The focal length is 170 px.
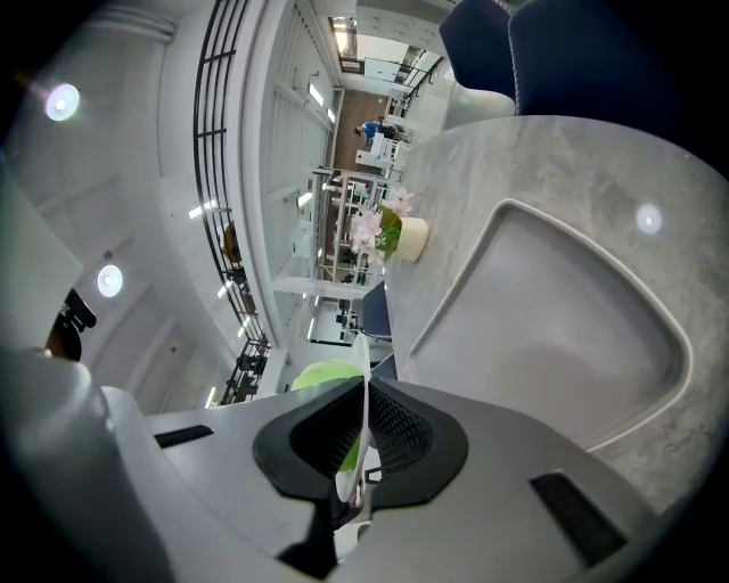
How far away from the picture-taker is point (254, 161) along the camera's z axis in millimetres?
1734

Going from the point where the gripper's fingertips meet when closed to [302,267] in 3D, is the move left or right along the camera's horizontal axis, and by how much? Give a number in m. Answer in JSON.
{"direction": "left", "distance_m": 1.420}

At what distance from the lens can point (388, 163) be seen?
157.13 inches

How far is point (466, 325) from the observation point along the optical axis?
24.9cm

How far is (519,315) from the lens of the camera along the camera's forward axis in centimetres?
15.8

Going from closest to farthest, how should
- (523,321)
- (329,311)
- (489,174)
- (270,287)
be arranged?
(523,321), (489,174), (270,287), (329,311)

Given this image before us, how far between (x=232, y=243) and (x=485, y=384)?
404.0 cm

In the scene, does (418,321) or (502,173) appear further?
(418,321)

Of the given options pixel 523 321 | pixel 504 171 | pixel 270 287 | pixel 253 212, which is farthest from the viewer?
pixel 270 287

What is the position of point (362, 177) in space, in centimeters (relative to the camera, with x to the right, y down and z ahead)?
(-3.8, -168.1, 213.6)

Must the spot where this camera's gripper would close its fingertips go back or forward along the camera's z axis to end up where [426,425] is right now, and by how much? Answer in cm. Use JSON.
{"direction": "back", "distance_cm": 4.9}

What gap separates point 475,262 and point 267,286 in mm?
3595

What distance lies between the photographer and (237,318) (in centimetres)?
412.3

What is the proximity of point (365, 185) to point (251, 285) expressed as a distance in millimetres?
2776

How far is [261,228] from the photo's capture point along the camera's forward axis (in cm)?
239.4

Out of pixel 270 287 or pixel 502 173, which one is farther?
pixel 270 287

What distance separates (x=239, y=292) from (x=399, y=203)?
4350mm

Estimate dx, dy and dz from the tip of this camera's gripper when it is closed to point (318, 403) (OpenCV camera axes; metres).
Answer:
(-0.015, -0.003, -0.035)

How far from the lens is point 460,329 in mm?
259

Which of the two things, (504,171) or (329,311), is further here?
(329,311)

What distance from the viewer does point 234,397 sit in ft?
10.706

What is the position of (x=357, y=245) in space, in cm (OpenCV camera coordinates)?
(-2.3, -14.0, 46.2)

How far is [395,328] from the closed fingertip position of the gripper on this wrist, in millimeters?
529

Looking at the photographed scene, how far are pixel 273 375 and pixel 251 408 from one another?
15.762 feet

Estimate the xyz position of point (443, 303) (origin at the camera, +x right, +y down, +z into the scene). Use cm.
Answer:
(13.8, 1.3, 28.8)

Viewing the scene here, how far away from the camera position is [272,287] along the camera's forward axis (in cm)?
316.3

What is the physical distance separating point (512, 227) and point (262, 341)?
18.450 feet
